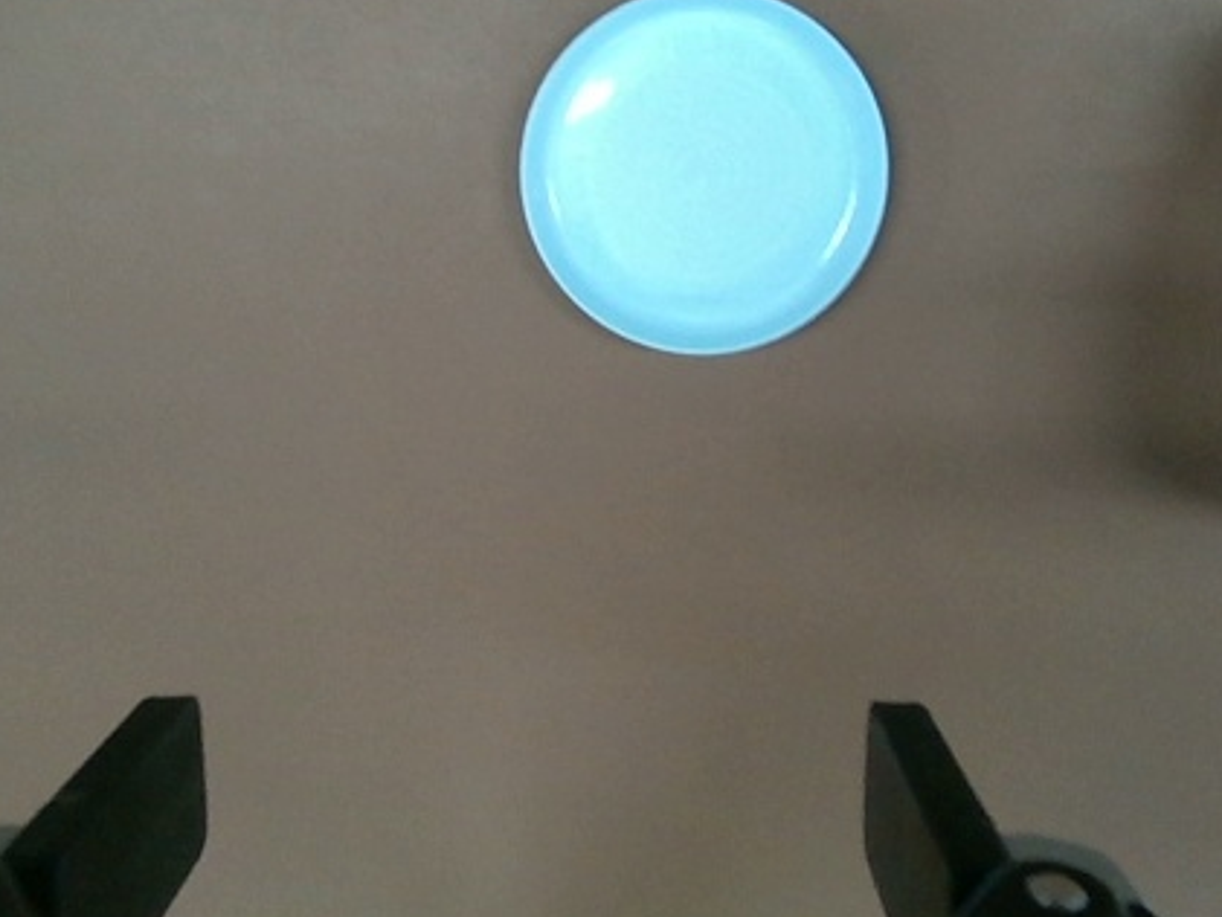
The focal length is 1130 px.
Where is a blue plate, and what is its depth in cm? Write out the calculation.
Location: (700, 166)
Edge pixels: (521, 169), (886, 169)
Size in the image = 886 - 521 = 365 px
Real size ~ 18.6 cm
Distance = focal length * real size / size in the image = 1130 * 18.6 / 365 = 57.6 cm
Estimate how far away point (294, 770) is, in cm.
67.3
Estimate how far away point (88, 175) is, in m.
0.625
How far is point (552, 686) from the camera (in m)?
0.647
